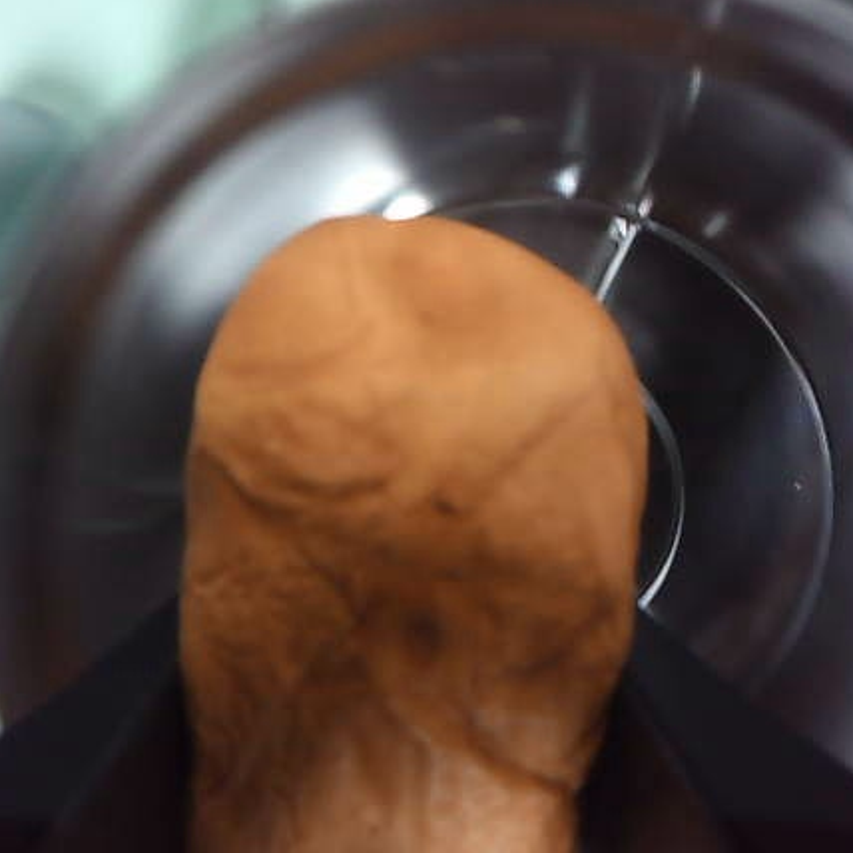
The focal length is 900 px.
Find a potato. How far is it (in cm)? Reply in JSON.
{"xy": [417, 445], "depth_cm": 8.2}
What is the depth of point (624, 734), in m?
0.08
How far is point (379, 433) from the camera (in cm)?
8.2
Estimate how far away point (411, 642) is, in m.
0.07
